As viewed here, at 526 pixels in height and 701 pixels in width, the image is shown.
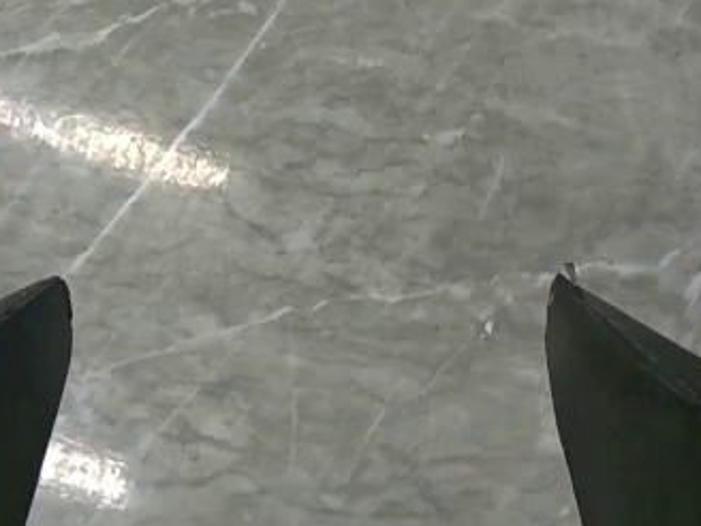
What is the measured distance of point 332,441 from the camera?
0.36 metres

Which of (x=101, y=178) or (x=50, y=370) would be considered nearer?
(x=50, y=370)

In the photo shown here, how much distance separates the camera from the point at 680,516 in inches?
3.70

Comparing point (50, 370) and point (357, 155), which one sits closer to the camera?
point (50, 370)

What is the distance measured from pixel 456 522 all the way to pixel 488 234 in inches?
4.73

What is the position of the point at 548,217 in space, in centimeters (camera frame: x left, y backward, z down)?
(-8.4, -36.0, -2.0)

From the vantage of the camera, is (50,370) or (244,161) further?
(244,161)

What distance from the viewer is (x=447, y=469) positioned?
356mm

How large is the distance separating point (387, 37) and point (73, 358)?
19.4cm

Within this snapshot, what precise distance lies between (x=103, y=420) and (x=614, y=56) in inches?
10.63

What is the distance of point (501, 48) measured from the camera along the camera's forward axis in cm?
36.4

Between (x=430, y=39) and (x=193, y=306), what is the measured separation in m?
0.15

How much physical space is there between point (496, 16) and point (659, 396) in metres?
0.29

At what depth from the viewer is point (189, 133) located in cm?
36.4

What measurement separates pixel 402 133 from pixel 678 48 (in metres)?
0.13

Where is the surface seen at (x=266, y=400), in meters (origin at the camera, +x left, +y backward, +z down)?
(0.036, -0.359, 0.058)

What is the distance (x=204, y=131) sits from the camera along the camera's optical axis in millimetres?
364

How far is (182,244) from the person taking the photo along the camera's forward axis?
1.188ft

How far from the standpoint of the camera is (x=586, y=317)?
5.01 inches

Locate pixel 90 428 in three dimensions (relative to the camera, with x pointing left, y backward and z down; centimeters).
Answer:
(11.0, -35.9, 7.0)

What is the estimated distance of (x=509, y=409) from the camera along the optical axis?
35.7 cm
